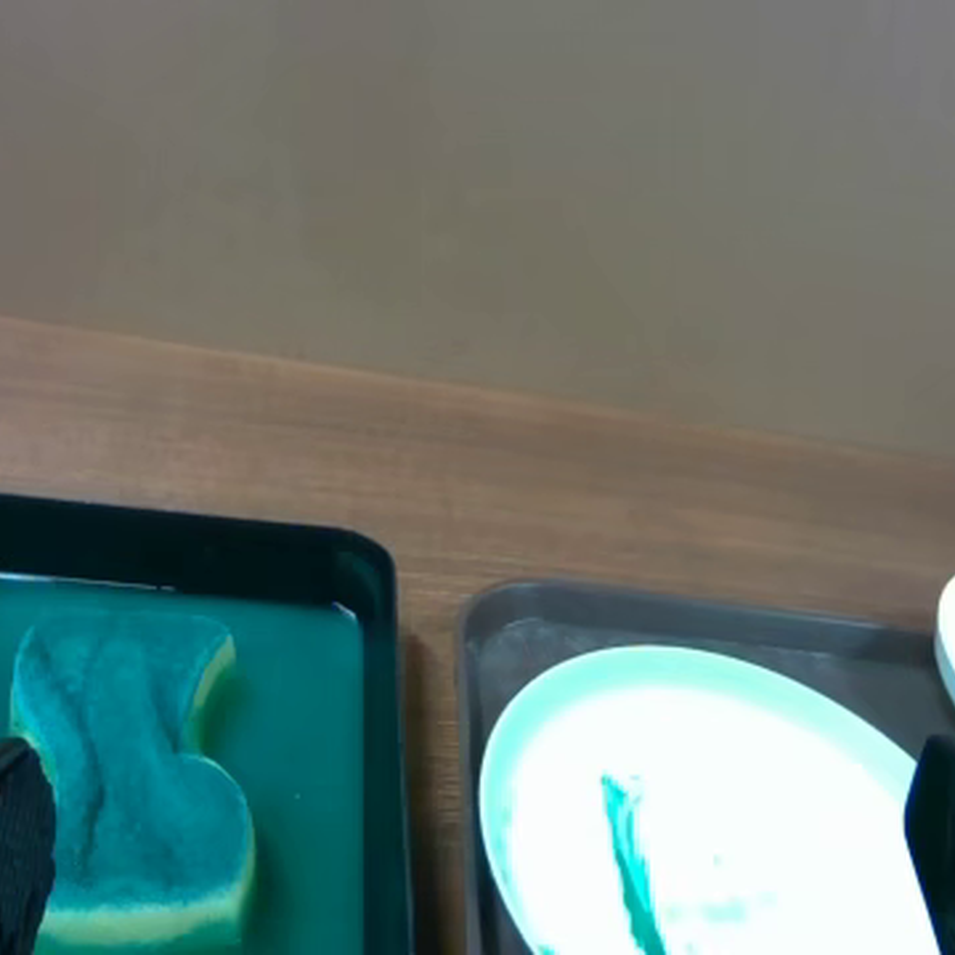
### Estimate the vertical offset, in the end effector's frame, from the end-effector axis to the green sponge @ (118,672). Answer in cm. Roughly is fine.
11 centimetres down

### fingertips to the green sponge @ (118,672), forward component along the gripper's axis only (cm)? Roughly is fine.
roughly 15 centimetres

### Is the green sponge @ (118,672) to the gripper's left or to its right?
left

